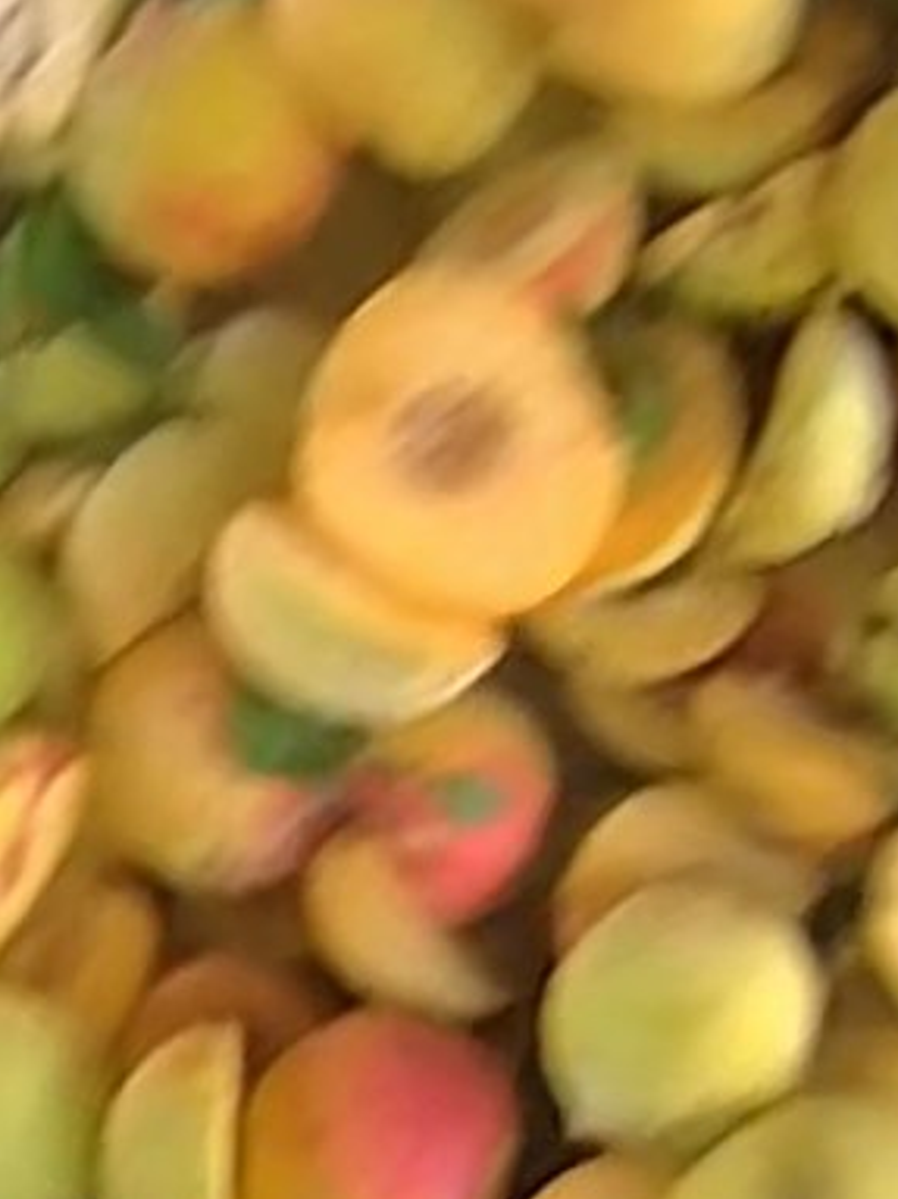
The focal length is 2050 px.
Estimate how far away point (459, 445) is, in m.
0.446
